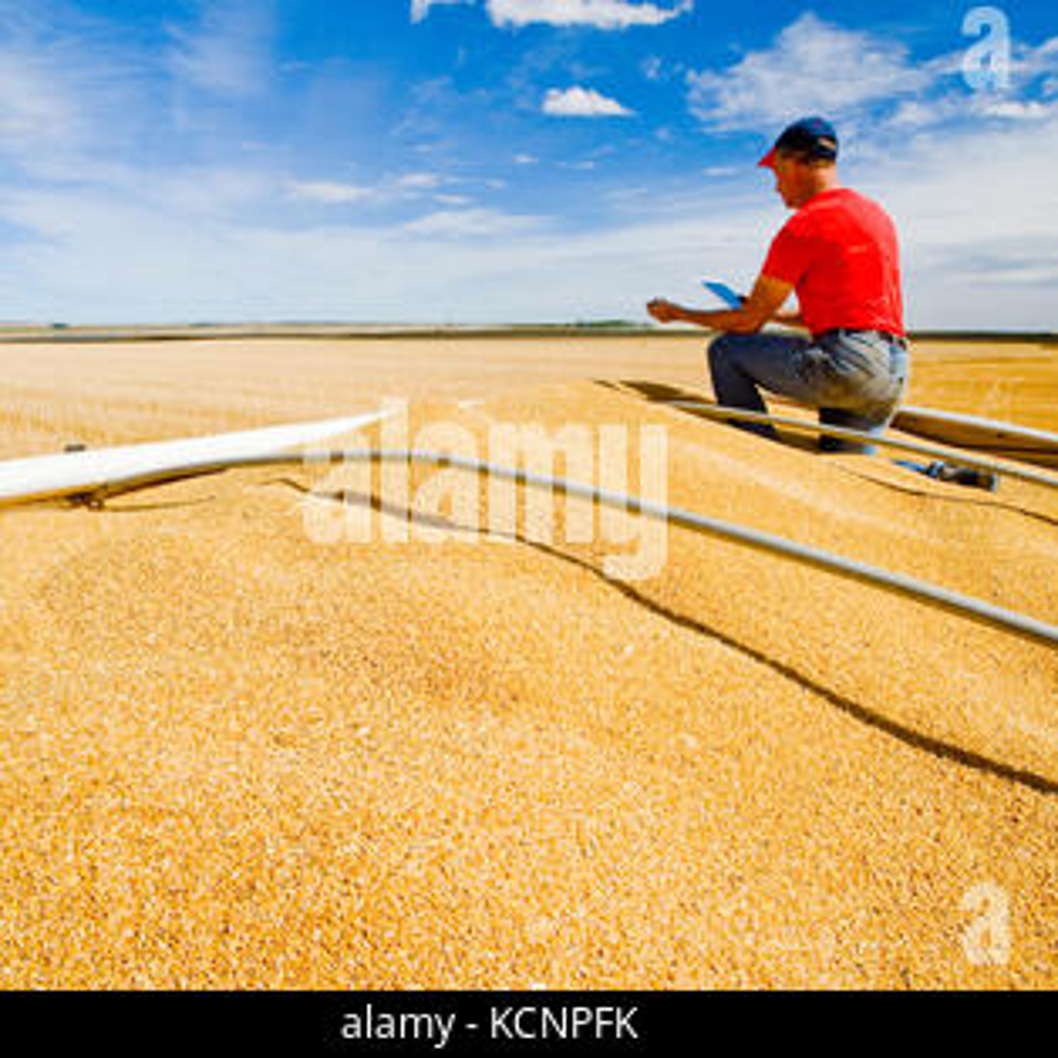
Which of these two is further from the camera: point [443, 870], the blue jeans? The blue jeans
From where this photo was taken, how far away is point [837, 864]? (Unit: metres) 1.39m
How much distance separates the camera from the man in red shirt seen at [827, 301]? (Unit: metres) 3.05m
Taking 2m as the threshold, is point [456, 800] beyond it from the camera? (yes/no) No
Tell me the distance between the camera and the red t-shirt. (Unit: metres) 2.98m
